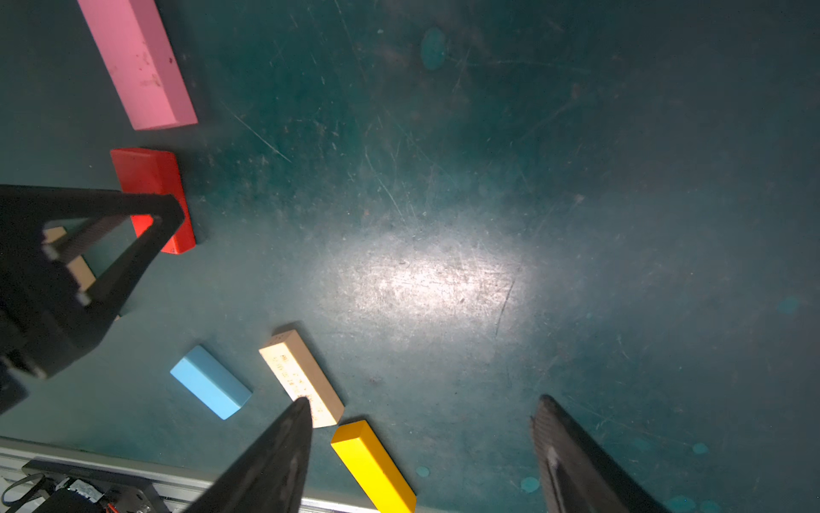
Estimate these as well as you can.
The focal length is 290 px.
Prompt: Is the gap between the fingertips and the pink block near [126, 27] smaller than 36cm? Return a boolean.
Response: True

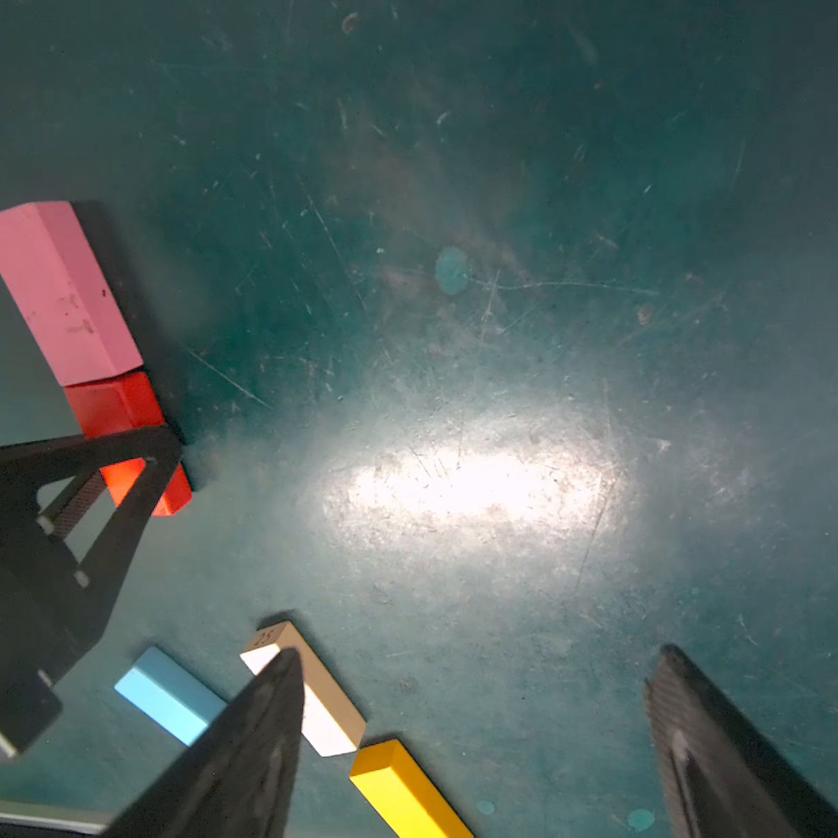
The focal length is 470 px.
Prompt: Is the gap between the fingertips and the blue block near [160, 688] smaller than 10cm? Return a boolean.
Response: False

